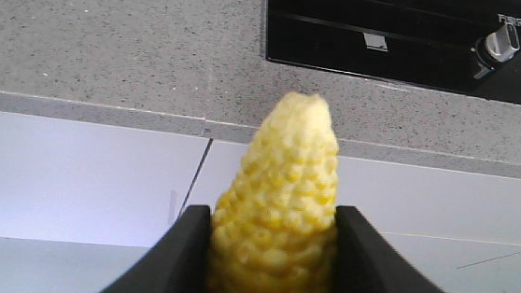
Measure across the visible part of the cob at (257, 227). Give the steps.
Real span: about 2.8 cm
Opposite edges: (213, 227), (335, 229)
Span in the image = sqrt((335 - 213)^2 + (229 - 227)^2) = 122 px
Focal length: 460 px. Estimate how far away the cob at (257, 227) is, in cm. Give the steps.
Depth = focal length * real span / span in the image = 460 * 2.8 / 122 = 10.6 cm
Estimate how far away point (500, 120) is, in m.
0.587
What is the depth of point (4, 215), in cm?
84.4
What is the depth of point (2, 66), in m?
0.437
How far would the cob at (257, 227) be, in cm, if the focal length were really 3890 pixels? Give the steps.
Depth = focal length * real span / span in the image = 3890 * 2.8 / 122 = 89.3 cm
